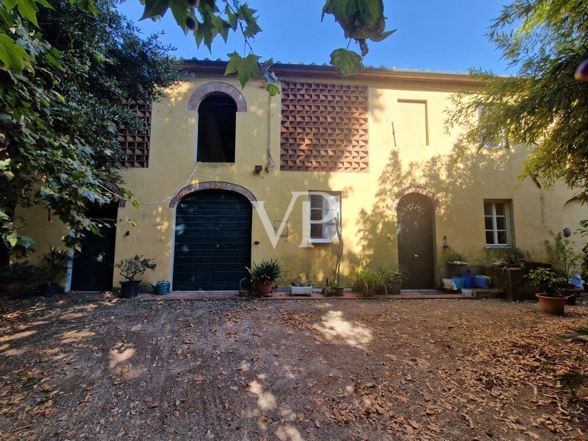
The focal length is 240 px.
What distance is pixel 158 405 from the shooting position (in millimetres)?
2453

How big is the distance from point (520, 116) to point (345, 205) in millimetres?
4033

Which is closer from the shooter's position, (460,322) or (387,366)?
(387,366)

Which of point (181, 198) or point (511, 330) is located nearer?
point (511, 330)

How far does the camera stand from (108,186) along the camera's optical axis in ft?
21.0

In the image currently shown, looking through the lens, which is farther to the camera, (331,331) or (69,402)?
(331,331)

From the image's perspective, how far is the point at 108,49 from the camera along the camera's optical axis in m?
5.23

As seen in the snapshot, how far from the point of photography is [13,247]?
210 centimetres

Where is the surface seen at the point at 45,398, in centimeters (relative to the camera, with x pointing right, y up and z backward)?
(-257, -184, -254)

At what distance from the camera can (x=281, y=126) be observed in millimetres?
7223

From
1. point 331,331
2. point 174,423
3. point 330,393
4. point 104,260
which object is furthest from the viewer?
point 104,260

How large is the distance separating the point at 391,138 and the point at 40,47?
747 centimetres

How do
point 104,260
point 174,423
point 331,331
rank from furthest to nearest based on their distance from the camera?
point 104,260 → point 331,331 → point 174,423

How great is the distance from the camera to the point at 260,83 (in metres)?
7.21

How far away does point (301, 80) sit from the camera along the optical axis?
7.32 metres

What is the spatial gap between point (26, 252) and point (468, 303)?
7945mm

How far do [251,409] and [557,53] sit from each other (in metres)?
6.96

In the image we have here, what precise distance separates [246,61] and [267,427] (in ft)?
9.71

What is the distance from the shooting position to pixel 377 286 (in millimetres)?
6566

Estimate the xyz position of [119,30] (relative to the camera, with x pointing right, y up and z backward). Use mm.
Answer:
(-3878, 4236, -5449)

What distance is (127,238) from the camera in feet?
21.4

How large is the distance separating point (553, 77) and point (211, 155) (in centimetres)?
798

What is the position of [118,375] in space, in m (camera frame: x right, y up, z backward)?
(-2.11, -1.86, -2.93)
